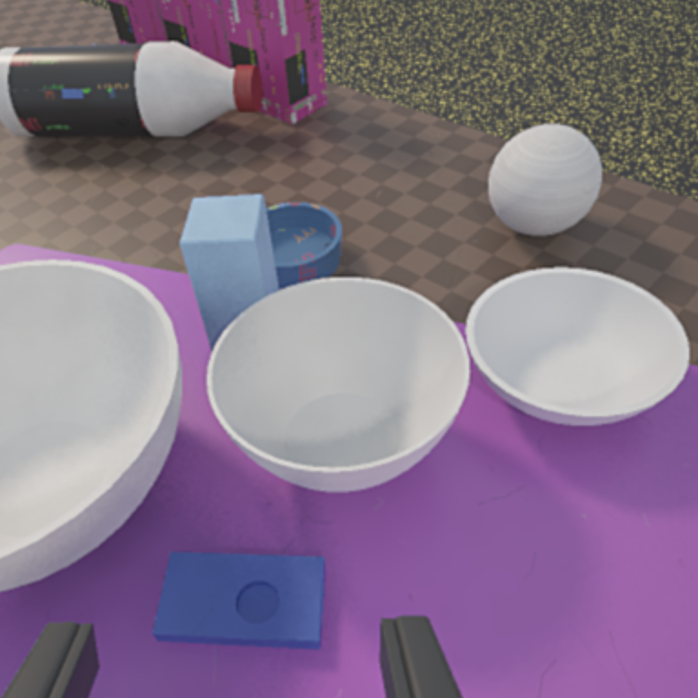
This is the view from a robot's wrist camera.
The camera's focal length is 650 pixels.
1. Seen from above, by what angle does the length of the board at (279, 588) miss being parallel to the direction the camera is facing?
86 degrees
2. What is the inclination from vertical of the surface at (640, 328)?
31 degrees
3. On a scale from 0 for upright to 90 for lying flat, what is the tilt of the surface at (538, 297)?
30 degrees
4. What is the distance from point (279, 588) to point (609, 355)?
18.4 centimeters
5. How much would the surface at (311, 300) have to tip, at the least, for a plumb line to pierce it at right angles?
76 degrees
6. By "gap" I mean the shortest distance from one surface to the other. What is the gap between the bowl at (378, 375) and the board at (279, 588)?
2.5 centimeters
